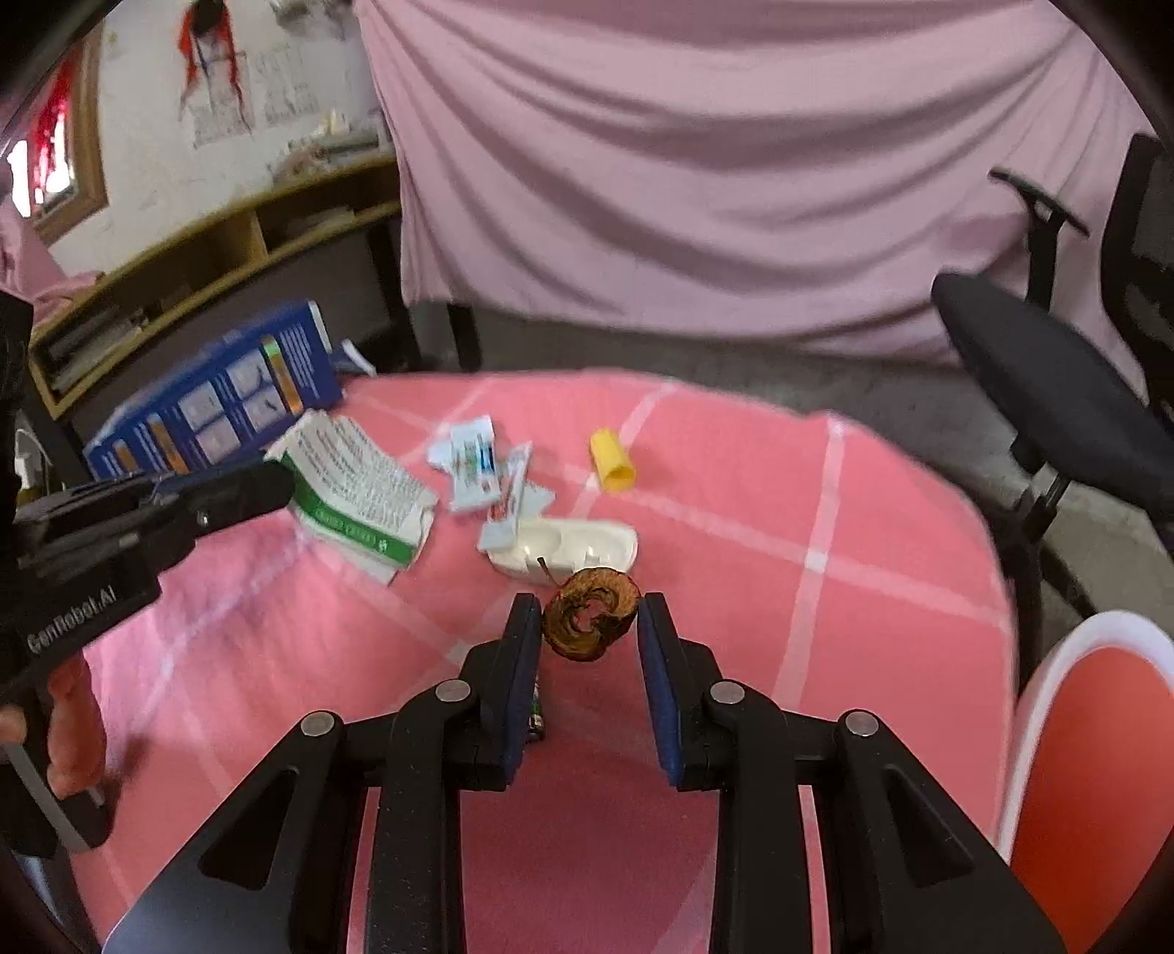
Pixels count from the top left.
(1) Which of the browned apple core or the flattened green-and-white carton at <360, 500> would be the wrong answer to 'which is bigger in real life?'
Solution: The browned apple core
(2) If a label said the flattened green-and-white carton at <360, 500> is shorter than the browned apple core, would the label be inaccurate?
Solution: Yes
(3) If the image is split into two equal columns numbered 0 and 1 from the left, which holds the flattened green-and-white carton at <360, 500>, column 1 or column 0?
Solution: Column 0
